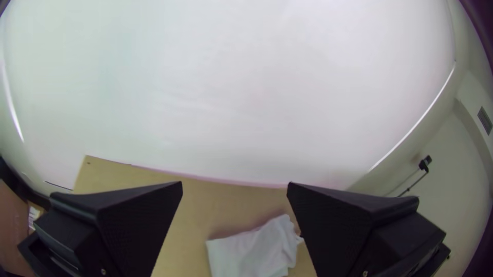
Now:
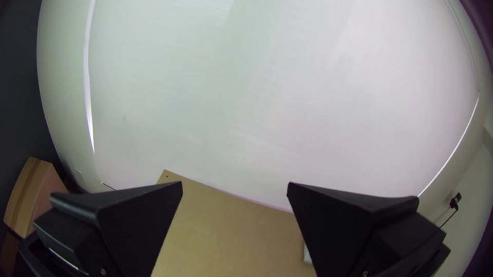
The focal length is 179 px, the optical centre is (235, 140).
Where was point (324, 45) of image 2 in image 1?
out of view
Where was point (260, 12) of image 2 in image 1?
out of view
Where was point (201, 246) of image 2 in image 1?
hidden
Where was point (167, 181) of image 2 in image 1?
[88, 167]
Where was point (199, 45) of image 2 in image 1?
out of view
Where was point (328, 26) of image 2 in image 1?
out of view
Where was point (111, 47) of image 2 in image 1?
out of view
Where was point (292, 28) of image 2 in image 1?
out of view
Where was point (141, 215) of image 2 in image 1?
on the gripper
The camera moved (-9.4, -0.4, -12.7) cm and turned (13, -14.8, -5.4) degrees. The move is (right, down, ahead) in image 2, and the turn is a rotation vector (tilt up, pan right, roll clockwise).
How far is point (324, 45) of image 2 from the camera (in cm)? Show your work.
Match in image 1: out of view, so can't triangulate
Depth ≈ 34.7 cm
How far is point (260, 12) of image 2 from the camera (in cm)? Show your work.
Match in image 1: out of view, so can't triangulate
Depth ≈ 32.5 cm
